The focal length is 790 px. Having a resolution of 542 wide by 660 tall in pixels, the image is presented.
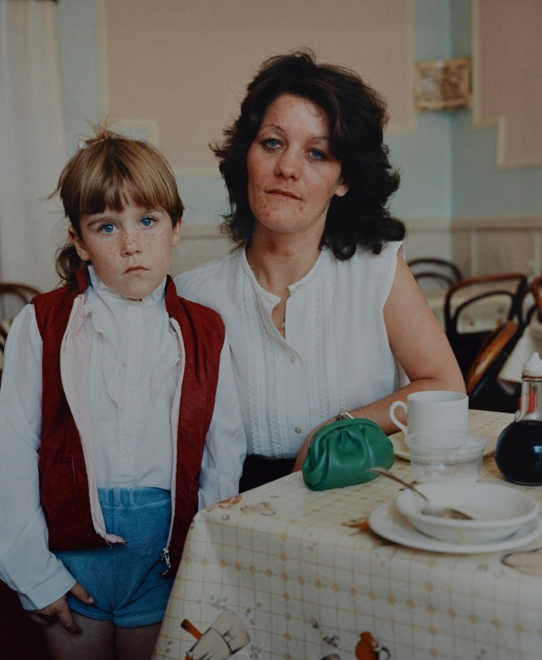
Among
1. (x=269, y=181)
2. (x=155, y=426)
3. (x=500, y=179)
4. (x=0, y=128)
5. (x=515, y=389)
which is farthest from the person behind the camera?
(x=500, y=179)

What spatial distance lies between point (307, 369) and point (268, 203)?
0.38 meters

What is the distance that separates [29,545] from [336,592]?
66 centimetres

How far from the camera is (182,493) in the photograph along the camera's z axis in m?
1.46

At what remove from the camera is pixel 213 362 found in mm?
1541

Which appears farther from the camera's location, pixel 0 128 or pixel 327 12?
pixel 327 12

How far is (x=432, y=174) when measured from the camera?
20.3 feet

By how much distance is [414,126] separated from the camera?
607cm

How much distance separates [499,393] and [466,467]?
7.84 feet

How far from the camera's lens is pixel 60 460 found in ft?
4.67

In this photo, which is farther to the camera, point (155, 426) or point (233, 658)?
point (155, 426)

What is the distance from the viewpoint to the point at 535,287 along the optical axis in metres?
3.88

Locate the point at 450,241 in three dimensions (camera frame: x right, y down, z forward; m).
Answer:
(1.44, -0.71, 6.30)

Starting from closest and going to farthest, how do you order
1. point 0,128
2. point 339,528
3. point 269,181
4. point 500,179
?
point 339,528 < point 269,181 < point 0,128 < point 500,179

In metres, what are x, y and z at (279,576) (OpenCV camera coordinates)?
(0.01, 0.34, 1.07)

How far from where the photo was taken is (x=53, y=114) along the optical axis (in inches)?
194

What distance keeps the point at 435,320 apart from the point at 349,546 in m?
0.86

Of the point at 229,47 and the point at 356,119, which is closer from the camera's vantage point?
the point at 356,119

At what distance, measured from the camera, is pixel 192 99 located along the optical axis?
534cm

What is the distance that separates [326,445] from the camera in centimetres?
124

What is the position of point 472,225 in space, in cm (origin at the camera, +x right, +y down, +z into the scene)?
(154, -80, 602)

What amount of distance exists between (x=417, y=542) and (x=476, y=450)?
9.7 inches

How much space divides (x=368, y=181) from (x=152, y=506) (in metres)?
0.91
